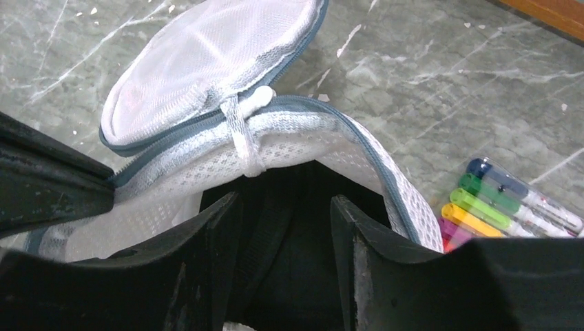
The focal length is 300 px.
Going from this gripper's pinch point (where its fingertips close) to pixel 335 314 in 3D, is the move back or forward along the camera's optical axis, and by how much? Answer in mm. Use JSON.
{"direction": "forward", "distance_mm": 60}

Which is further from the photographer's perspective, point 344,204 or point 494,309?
point 344,204

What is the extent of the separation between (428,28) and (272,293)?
0.749ft

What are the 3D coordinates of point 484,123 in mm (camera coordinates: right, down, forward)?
(141, -31, 223)

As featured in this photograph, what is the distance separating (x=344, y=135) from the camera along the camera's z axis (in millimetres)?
116

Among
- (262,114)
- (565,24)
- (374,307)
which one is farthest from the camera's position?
(565,24)

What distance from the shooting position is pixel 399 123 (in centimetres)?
22.8

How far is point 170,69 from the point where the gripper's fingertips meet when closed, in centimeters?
9.4

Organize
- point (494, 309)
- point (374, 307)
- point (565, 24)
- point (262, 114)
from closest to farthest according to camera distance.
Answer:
point (494, 309) < point (374, 307) < point (262, 114) < point (565, 24)

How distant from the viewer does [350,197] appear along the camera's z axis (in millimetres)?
217

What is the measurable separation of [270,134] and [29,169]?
0.075m

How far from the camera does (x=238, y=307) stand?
20.9cm

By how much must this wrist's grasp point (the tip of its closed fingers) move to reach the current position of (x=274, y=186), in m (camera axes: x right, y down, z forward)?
(-0.011, -0.002, 0.070)

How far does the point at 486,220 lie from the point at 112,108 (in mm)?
261

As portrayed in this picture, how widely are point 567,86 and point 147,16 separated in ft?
1.085

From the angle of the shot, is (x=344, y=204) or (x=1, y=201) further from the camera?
(x=344, y=204)

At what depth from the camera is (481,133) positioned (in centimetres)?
22.3

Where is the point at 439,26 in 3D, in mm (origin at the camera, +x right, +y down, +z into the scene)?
(108, -105, 226)

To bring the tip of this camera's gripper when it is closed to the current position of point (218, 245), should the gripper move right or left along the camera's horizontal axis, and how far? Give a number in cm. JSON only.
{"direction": "left", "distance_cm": 2.1}

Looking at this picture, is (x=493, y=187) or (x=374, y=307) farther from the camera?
(x=493, y=187)

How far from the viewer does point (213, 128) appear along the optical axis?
11.9cm

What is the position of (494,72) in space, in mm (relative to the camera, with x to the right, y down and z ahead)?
(149, -69, 223)

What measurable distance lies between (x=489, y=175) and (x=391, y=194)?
5.75 inches

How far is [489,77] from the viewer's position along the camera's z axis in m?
0.223

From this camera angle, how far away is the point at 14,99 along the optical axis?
25.2 centimetres

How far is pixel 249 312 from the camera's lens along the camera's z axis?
0.690 ft

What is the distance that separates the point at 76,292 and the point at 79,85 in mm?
268
